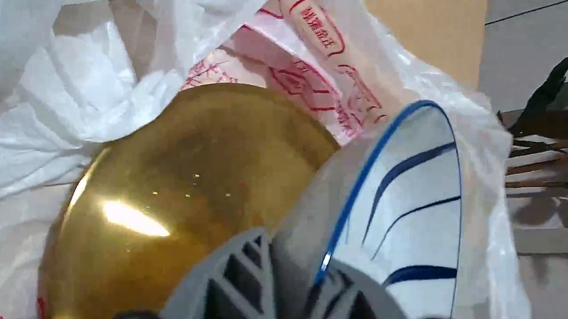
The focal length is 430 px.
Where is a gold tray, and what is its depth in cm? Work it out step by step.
Pixel: (219, 168)
Opposite edges: (44, 298), (293, 104)
Apparent size = sqrt((293 - 44)^2 + (298 - 104)^2) = 316 px
Actual size ≈ 17.3 cm
Depth = focal length * actual size / apparent size = 430 * 17.3 / 316 = 23.5 cm
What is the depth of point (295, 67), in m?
0.28
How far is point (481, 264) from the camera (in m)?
0.32
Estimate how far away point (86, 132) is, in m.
0.18
